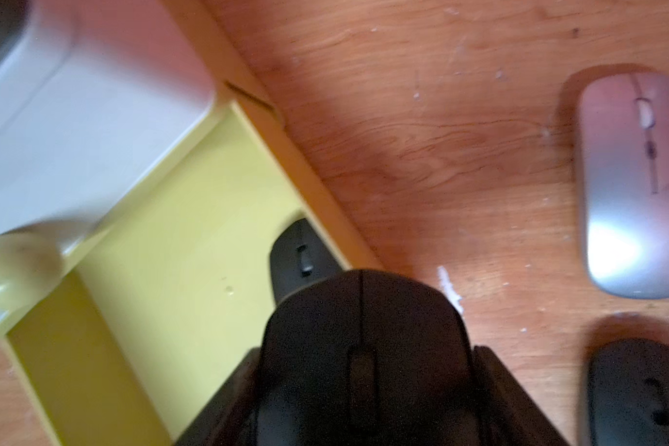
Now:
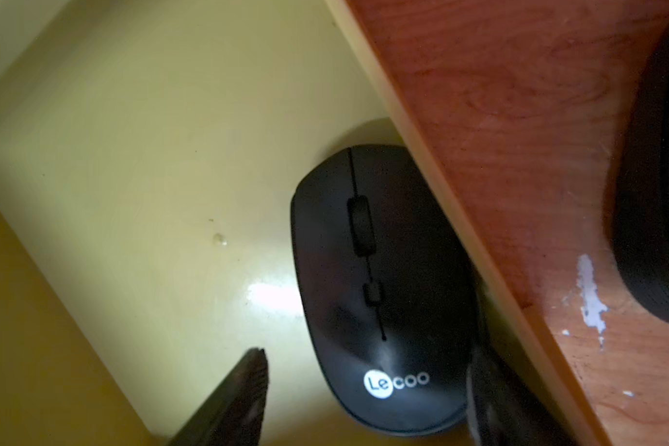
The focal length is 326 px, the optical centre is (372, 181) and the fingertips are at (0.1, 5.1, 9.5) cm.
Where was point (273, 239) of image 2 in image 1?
[259, 281]
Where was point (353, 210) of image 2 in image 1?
[300, 253]
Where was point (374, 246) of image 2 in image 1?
[312, 271]
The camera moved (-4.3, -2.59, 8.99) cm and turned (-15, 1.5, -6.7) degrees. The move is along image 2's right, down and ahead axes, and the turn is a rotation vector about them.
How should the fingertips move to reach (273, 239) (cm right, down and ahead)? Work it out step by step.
Match in image 1: (259, 281)
Lens distortion: small, but non-square pixels can throw off triangulation
Depth ≈ 13.9 cm
Right of the camera ≈ -4.2 cm
Down from the camera ≈ 2.3 cm
From the fingertips = (right, down, depth) - fingertips = (-4.2, 2.3, 13.9) - (0.1, 5.1, 9.5) = (-4.3, -2.8, 4.4) cm
Would closing now pinch that exact spot? no
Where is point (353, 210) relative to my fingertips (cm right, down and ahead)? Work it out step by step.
Match in image 1: (300, 253)
Lens distortion: small
Without the rotation = (300, 253) rotated by (15, -1.5, 6.7) degrees = (290, 158)
Shift in x = 290 - 353 = -63 px
Pixels from centre = 290 - 372 = -82 px
Depth = (focal length · move right - pixels from centre · move ahead) / shift = (326 · (-4.3) - (-82) · 8.99) / (-63) = (-1401.8 - (-737.18)) / (-63) = -664.62 / (-63) = 10.5 cm
Right of the camera = (x - centre x) · depth / focal length = (353 - 372) · 10.5 / 326 = -0.6 cm
Down from the camera = (y - centre y) · depth / focal length = (210 - 181) · 10.5 / 326 = 0.9 cm
From the fingertips = (right, down, depth) - fingertips = (-0.6, 0.9, 10.5) - (0.1, 5.1, 9.5) = (-0.7, -4.2, 1.0) cm
Would closing now pinch that exact spot? no
